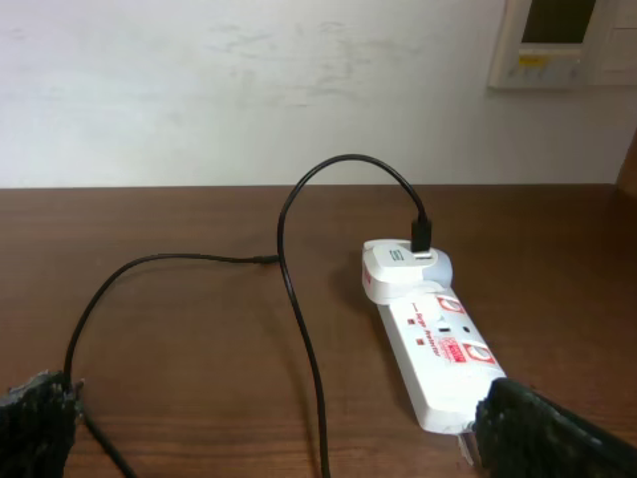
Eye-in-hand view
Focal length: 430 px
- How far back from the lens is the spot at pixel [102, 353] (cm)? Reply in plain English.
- The picture puts the spot at pixel [102, 353] at a depth of 31.9 centimeters.
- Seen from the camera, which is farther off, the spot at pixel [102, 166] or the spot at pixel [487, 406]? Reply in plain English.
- Of the spot at pixel [102, 166] and the spot at pixel [487, 406], the camera is farther from the spot at pixel [102, 166].
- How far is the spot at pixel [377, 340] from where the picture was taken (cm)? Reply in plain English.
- The distance from the camera to the spot at pixel [377, 340] comes out to 35.5 centimeters.
